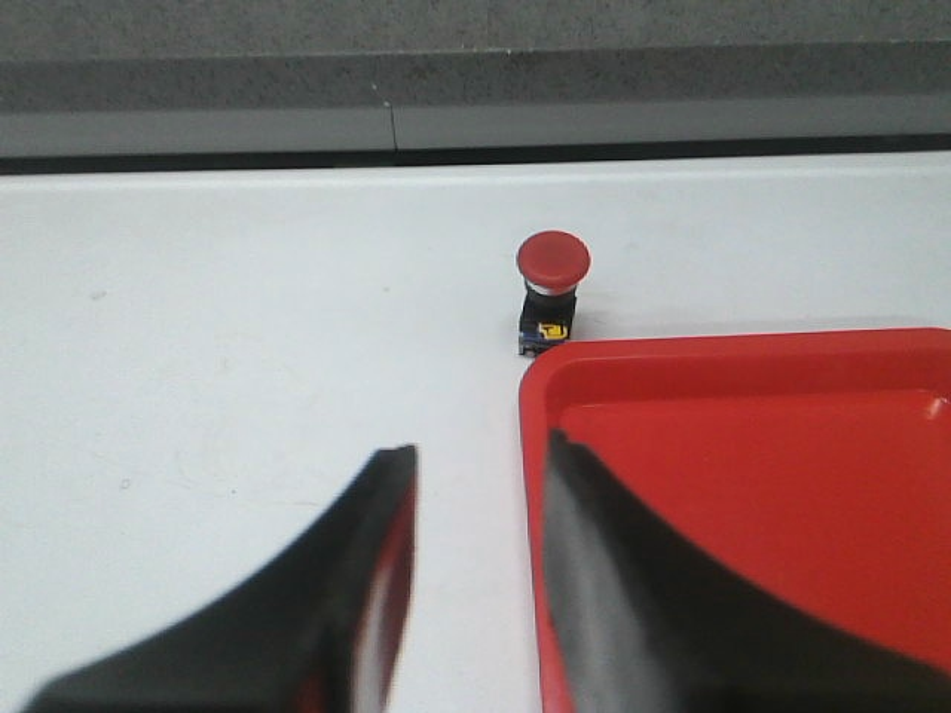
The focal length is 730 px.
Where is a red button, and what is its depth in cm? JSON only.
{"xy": [553, 259], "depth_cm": 37.9}
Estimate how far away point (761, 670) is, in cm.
6.1
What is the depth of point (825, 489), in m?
0.376
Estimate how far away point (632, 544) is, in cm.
8.4
